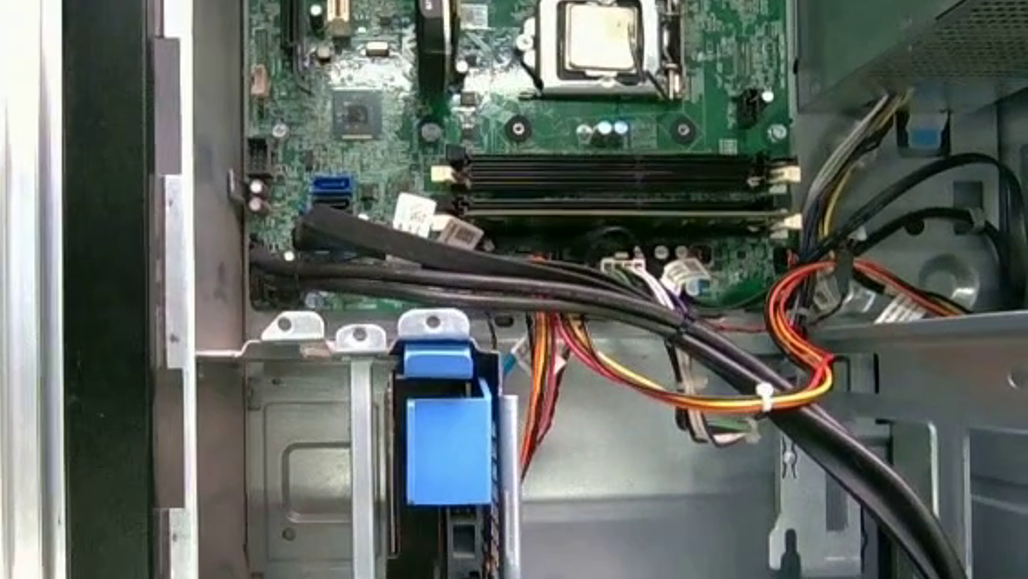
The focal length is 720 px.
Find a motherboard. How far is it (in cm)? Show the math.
Pixel: (512, 82)
Opposite edges: (246, 104), (790, 104)
Size in pixels = 790 - 246 = 544 px
Real size ~ 24.5 cm
Depth = focal length * real size / size in pixels = 720 * 24.5 / 544 = 32.4 cm
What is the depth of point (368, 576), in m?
0.178
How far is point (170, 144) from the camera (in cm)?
16.3
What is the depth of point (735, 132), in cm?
32.3
